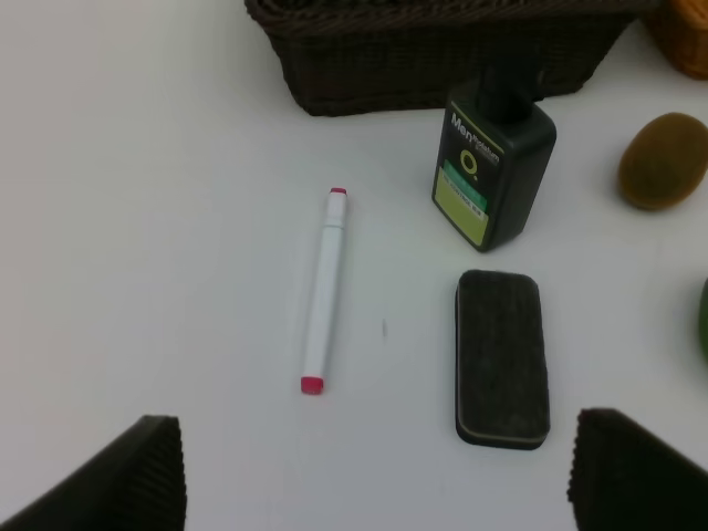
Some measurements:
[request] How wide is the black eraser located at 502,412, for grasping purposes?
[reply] Approx. 5.1 cm.
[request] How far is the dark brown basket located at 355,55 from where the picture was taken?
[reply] Approx. 46.7 cm.
